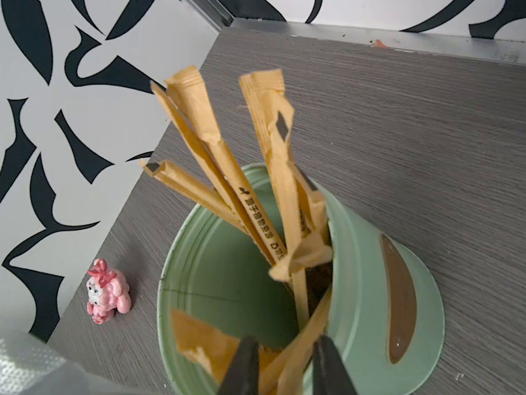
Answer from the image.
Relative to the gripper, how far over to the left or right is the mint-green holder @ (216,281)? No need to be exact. left by 0.05 meters
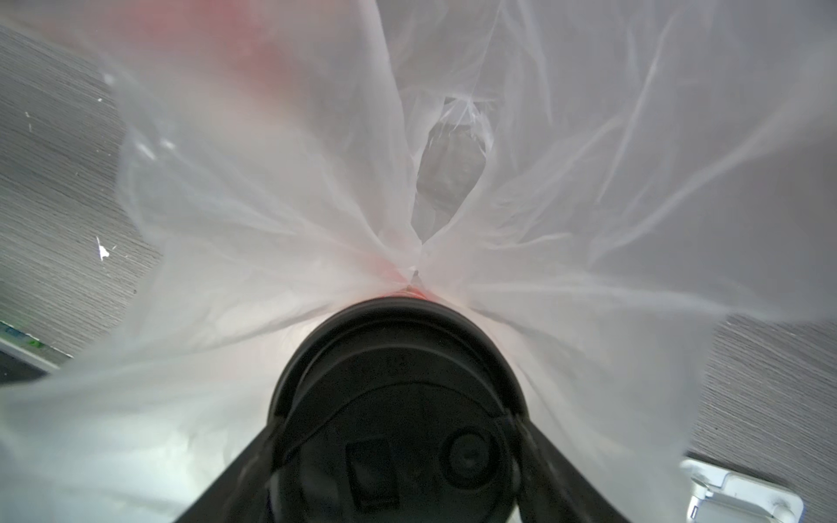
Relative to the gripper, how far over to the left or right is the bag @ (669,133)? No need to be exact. right by 0.23 meters
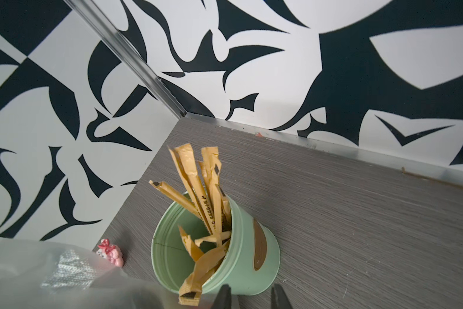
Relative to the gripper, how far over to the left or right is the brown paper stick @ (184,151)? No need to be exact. left by 0.06 meters
